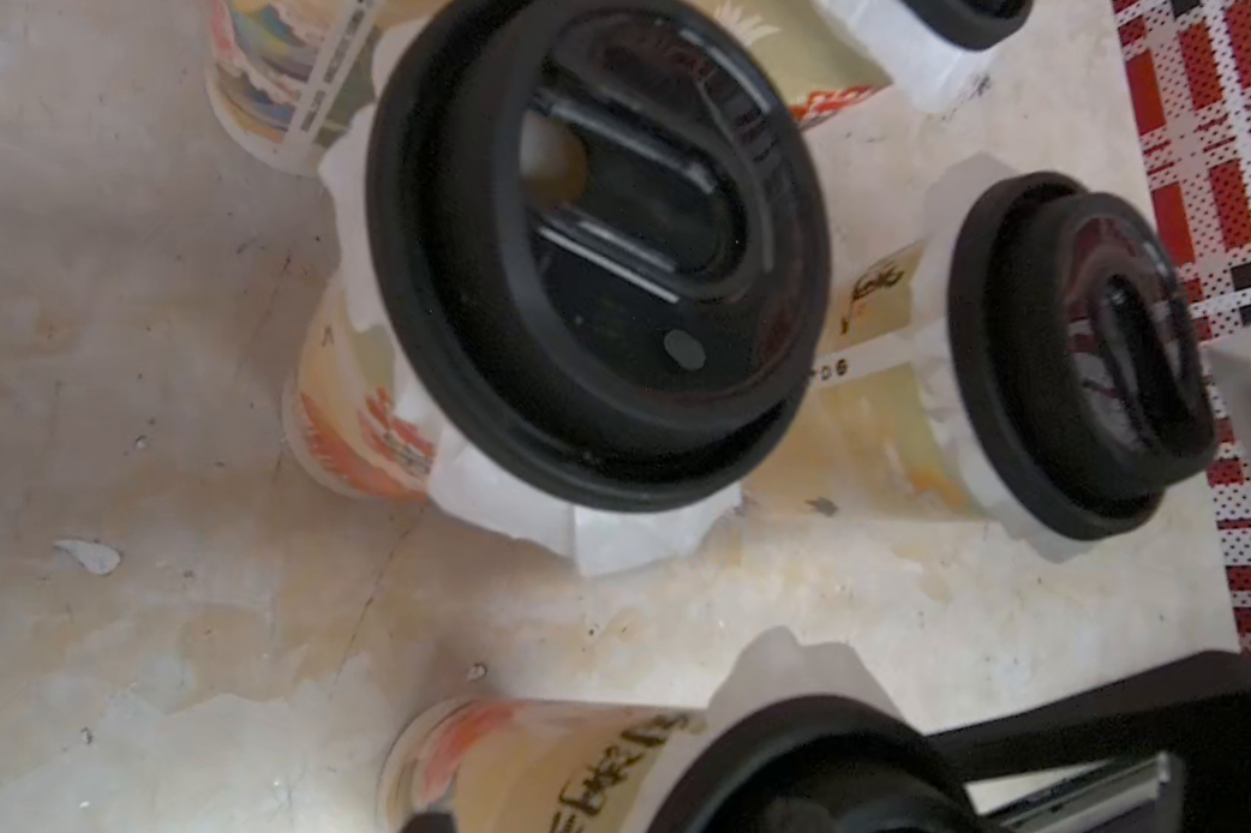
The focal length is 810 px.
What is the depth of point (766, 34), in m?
0.228
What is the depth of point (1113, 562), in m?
0.515
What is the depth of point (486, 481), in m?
0.126
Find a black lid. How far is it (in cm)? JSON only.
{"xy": [593, 193], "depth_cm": 12.7}
